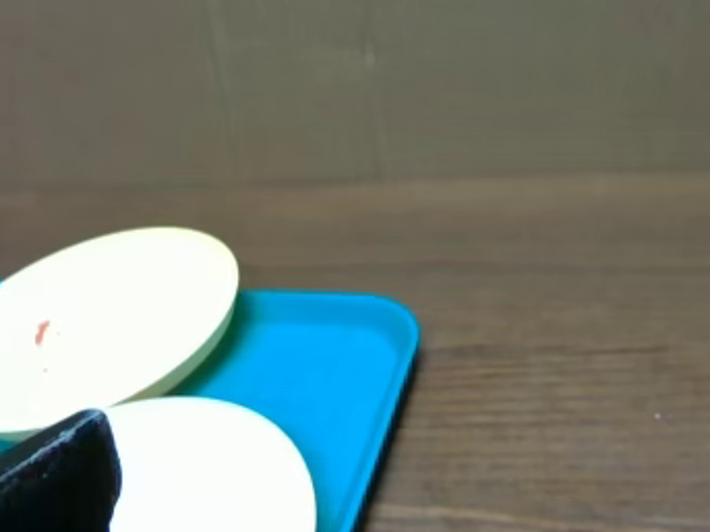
- How far is it, along the gripper's heading, from the fingertips to the blue plate @ <309, 361> in centimeters?
- About 25.3 centimetres.
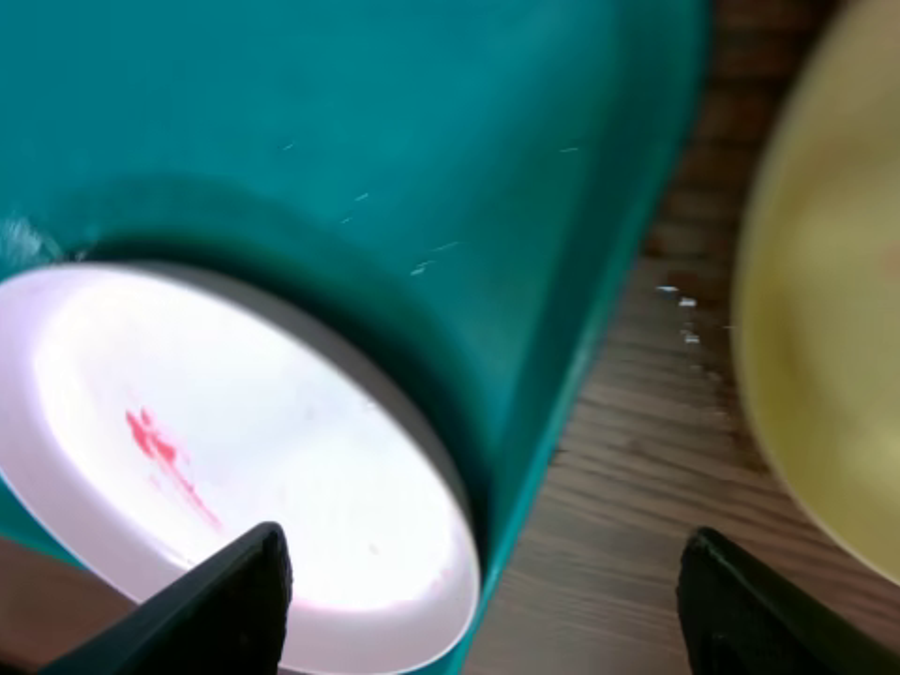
- How far is it, along the gripper's heading, from the fingertips to the turquoise tray @ <398, 156> in centimeters?
- About 7.3 centimetres.
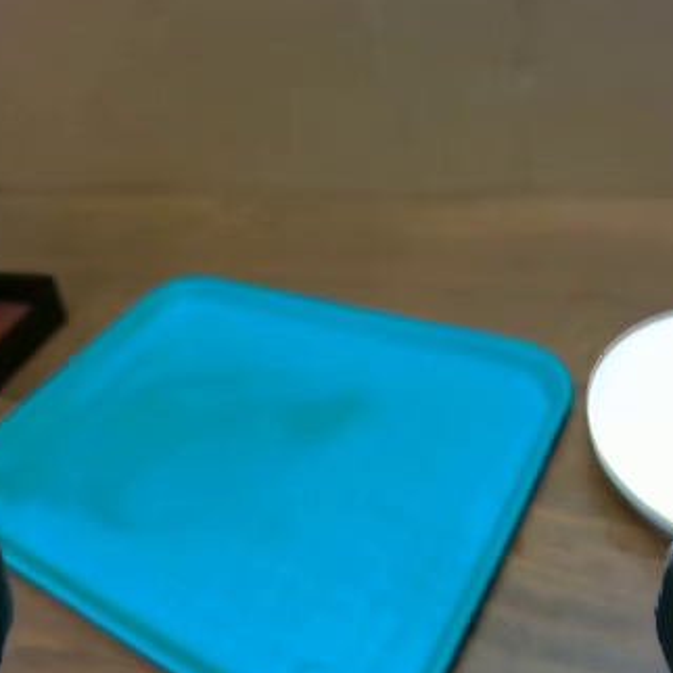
- How far is it, along the gripper's heading, from the fingertips to the turquoise tray @ <256, 479> in centimeters?
- About 30.9 centimetres.
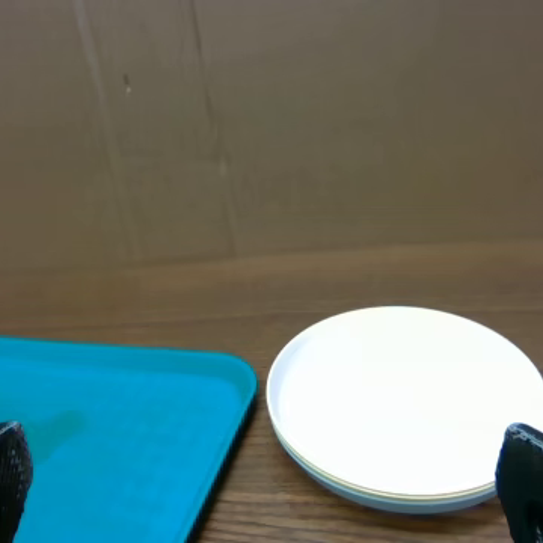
- How far is it, along the gripper's heading, from the fingertips to the turquoise tray @ <130, 412> in centimeters?
- About 23.6 centimetres.
